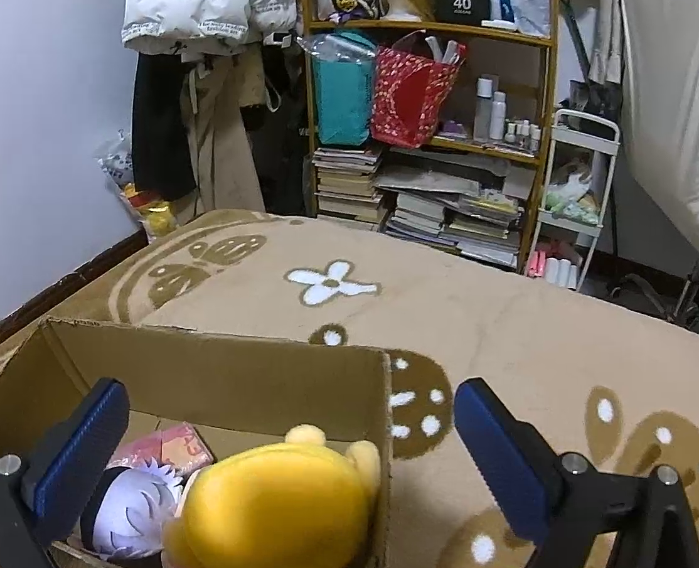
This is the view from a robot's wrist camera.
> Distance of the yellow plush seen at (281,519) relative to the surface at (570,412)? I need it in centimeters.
28.8
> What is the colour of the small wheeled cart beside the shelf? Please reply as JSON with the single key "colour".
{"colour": "white"}
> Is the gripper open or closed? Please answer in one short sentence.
The gripper is open.
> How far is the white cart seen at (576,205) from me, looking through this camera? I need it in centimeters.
92.1
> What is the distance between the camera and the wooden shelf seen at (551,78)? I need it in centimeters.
77.7
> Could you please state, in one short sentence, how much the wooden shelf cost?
The price of the wooden shelf cannot be determined from the photo.
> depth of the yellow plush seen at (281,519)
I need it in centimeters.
14.4
